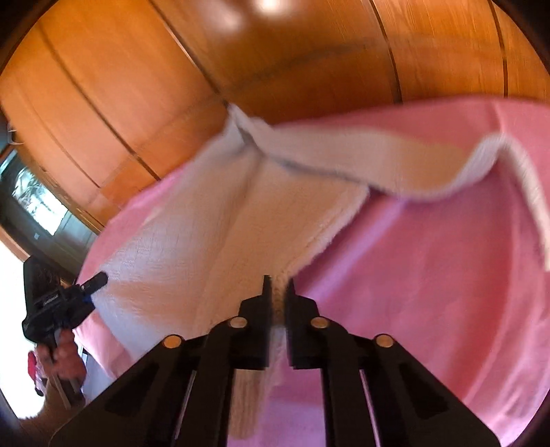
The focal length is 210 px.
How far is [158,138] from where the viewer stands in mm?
551

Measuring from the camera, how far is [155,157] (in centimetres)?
61.1

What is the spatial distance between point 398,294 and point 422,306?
0.03 m

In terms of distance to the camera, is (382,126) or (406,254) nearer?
(406,254)

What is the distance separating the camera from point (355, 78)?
1.200 feet

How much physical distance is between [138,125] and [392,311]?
0.75 m

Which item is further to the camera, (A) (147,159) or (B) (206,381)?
(A) (147,159)

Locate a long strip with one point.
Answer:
(361, 165)

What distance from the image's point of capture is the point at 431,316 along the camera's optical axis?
0.13 meters

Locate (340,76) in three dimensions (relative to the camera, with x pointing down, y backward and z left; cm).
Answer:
(-34.9, -36.8, -15.3)

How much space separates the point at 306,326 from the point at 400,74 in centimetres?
54.5

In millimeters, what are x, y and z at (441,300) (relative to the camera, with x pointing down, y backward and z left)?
(62, -135, -149)

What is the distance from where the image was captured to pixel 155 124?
0.51 m

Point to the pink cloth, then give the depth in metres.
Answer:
(429, 275), 0.153 metres

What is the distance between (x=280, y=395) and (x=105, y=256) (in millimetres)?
718

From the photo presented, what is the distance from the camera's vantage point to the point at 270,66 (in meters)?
0.37

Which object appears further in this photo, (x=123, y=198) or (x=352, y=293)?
(x=123, y=198)

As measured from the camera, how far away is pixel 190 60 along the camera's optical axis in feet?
1.16

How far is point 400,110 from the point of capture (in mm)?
298
